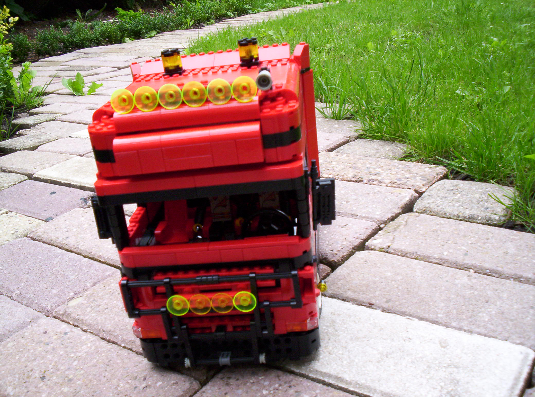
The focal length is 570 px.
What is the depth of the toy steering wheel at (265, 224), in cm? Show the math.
Opposite edges: (241, 226), (294, 224)
True size ≈ 3.8 cm
Size in the image = √((294 − 241)² + (226 − 224)²) = 53 px
Distance = focal length × true size / size in the image = 570 × 3.8 / 53 = 40.9 cm
